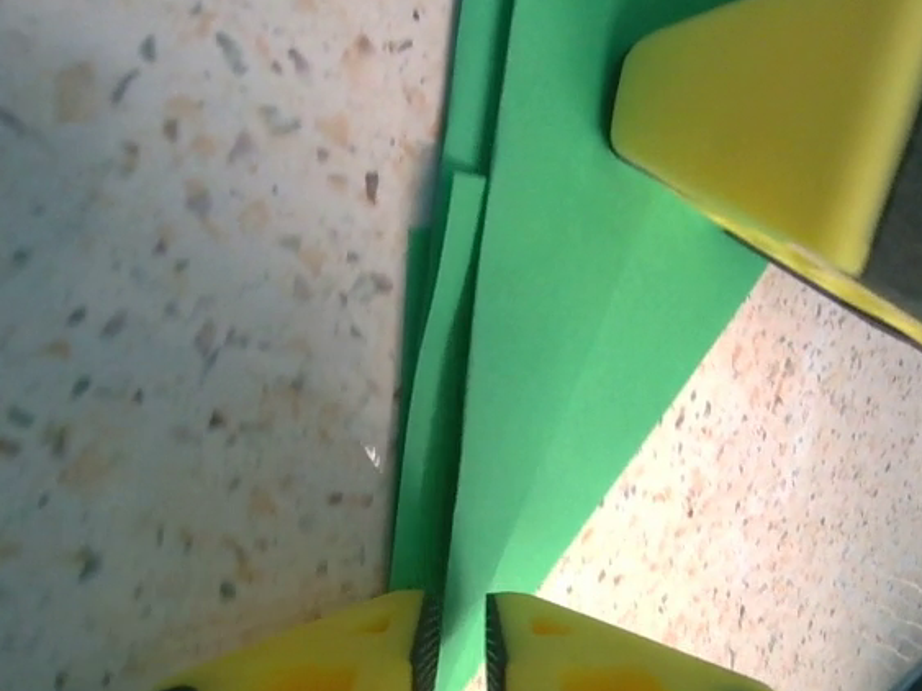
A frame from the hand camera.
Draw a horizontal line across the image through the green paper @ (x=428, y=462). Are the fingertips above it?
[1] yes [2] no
[2]
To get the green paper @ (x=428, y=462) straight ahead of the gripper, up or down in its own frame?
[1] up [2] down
[1]
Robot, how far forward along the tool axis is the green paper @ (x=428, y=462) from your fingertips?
0.010 meters.
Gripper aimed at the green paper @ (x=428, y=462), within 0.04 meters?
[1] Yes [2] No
[1]
